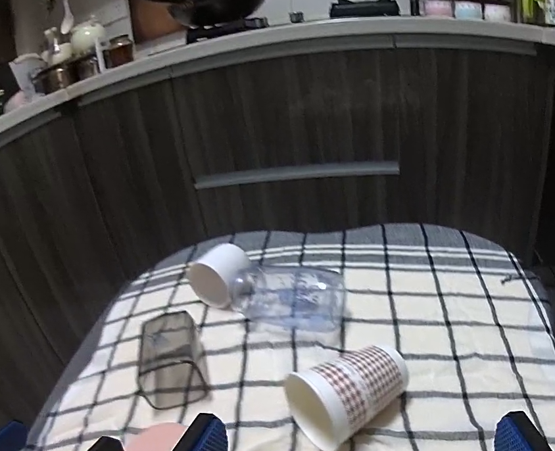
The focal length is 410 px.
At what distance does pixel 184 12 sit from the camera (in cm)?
115.5

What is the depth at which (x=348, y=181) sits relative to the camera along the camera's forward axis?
3.632ft

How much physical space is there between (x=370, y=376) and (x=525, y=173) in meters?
0.930

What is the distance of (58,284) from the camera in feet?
3.643

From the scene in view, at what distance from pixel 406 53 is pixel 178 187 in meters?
0.750

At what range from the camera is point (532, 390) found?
11.94 inches

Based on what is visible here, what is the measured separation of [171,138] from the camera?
45.56 inches

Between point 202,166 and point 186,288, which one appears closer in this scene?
point 186,288

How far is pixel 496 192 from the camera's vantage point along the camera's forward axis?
1.011 metres

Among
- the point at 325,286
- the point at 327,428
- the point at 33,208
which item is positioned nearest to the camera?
the point at 327,428

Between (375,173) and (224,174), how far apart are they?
1.405 ft

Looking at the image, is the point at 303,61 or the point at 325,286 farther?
the point at 303,61

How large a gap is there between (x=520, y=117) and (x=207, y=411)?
3.266ft

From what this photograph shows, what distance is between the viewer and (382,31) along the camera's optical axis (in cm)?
88.5

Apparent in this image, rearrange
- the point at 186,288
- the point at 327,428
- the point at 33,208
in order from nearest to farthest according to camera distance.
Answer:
the point at 327,428
the point at 186,288
the point at 33,208

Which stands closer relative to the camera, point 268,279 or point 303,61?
point 268,279

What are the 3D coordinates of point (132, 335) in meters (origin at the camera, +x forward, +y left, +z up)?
(0.504, 0.198, -0.136)

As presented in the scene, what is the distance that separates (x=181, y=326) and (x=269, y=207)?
802 mm

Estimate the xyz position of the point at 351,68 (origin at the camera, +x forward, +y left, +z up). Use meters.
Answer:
(0.965, -0.167, 0.403)

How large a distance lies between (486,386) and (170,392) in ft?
1.072

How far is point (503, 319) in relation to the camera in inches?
15.71

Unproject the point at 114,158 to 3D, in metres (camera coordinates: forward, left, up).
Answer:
(1.226, 0.529, 0.234)

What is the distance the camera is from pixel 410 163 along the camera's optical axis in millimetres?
1043
